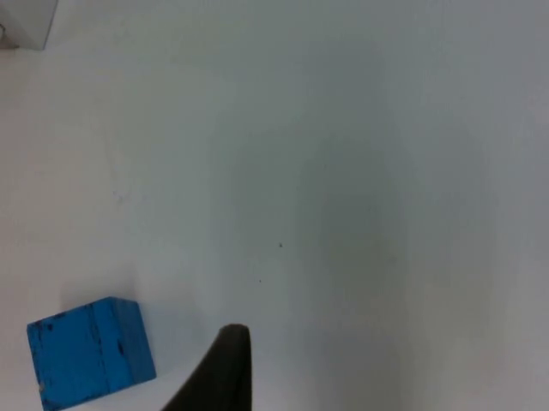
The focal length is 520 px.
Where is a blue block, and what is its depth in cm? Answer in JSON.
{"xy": [90, 351], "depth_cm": 28.3}
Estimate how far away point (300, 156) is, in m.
0.36
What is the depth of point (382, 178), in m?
0.35
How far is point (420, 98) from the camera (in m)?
0.36
